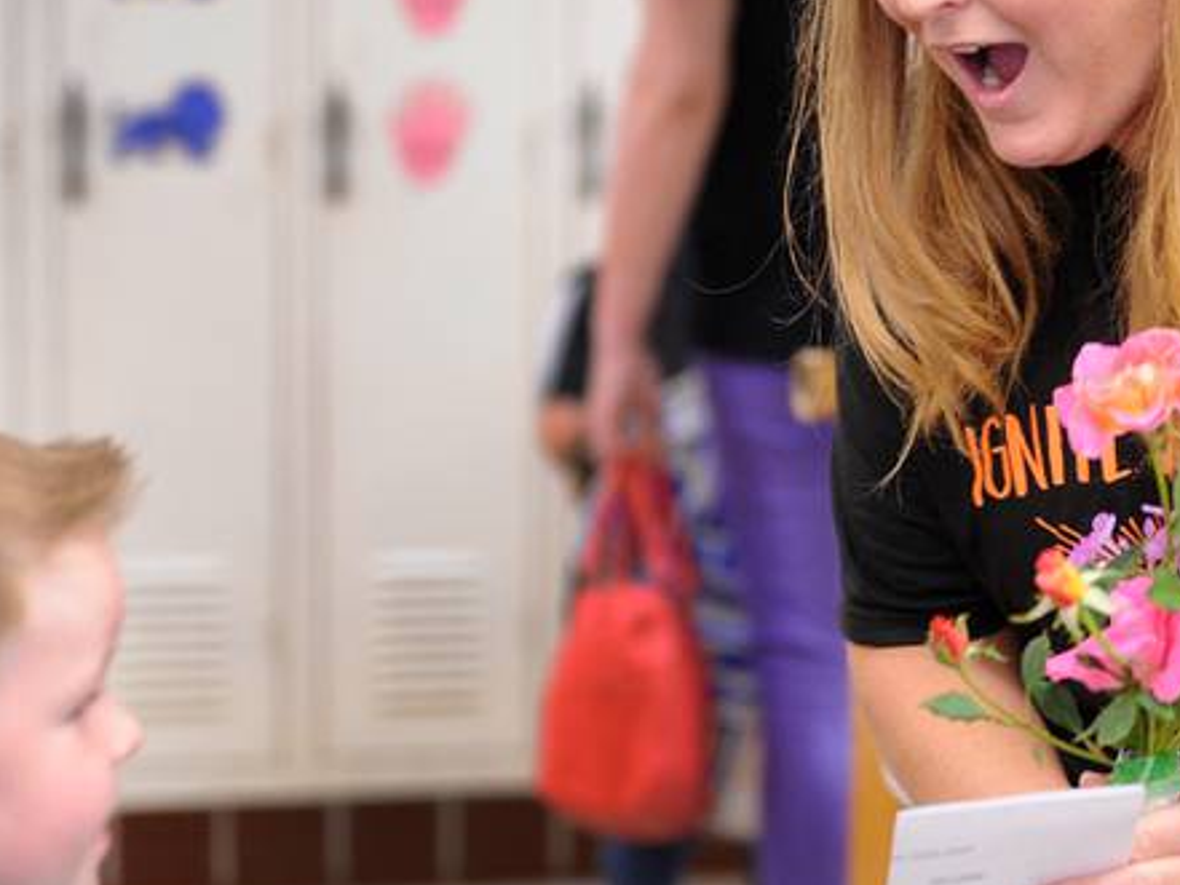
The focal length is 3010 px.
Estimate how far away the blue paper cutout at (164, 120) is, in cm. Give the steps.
Edge pixels: (109, 121), (227, 121)
True span ~ 18.1 cm
Apparent span = 227 - 109 = 118 px
Distance from the camera = focal length * true span / apparent span = 3010 * 18.1 / 118 = 461.7 cm
